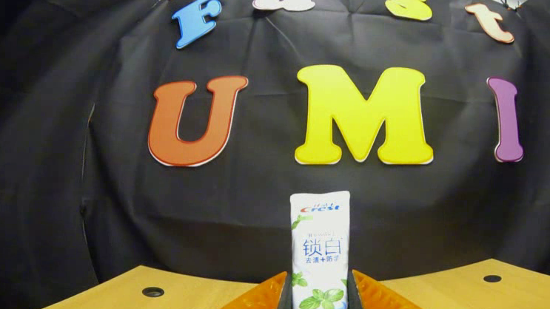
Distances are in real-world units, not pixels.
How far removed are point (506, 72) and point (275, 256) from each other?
0.979 meters

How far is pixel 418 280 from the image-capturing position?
1.393 feet

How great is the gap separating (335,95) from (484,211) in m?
0.542

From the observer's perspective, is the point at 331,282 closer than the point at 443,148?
Yes

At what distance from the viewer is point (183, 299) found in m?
0.394

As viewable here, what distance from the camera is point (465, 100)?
1.581ft

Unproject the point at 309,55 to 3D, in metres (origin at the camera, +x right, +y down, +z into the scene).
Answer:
(0.078, -0.302, 0.580)

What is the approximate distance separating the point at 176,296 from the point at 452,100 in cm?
88.3

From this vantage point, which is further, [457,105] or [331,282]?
[457,105]

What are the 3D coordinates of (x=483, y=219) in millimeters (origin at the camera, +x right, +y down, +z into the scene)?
(561, 191, 435)

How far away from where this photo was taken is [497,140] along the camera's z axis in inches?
17.10

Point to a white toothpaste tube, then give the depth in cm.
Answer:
(320,282), 10.5 cm

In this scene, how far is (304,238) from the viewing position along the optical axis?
123 millimetres

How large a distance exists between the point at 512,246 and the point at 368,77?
28.07 inches

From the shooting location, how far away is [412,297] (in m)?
0.347

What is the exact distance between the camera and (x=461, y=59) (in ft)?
1.661

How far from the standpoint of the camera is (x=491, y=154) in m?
0.441
